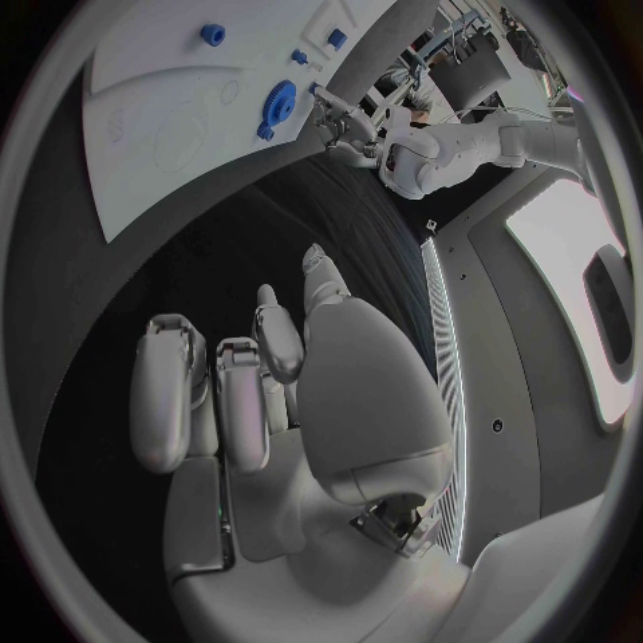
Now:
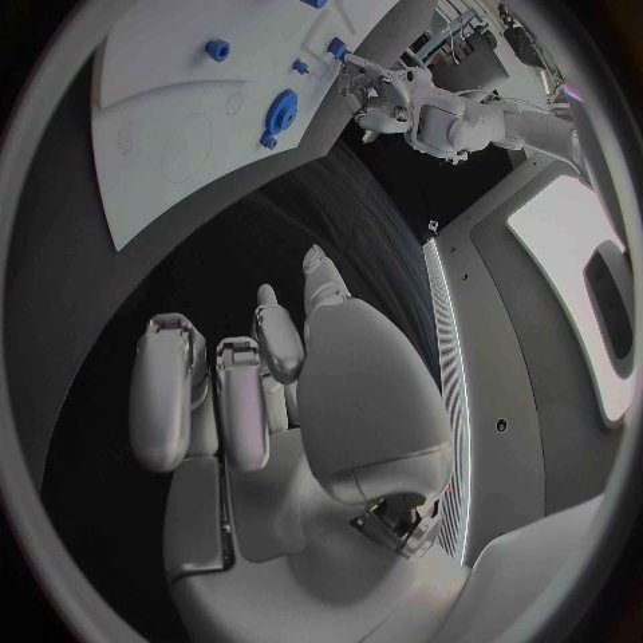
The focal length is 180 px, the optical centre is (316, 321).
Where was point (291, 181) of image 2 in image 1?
[289, 176]
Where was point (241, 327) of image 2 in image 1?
[240, 322]
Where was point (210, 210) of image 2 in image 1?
[205, 203]
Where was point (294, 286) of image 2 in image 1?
[293, 284]
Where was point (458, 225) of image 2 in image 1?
[456, 225]
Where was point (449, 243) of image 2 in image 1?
[447, 243]
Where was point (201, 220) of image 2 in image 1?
[195, 212]
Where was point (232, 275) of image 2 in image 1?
[227, 270]
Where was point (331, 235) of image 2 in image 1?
[329, 232]
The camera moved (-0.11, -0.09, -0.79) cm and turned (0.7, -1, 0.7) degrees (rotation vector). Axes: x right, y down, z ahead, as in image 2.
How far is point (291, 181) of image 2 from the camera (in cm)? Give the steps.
In image 1: (289, 176)
Lens distortion: too large to triangulate
Depth ~ 78.0 cm
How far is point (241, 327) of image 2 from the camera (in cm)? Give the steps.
In image 1: (240, 322)
Lens distortion: small
With the camera's turn undone = (240, 322) rotated by (-0.7, 1, -0.7) degrees = (244, 325)
Shift in x = 244 - 241 = 3 px, too small to triangulate
Depth ~ 45.4 cm
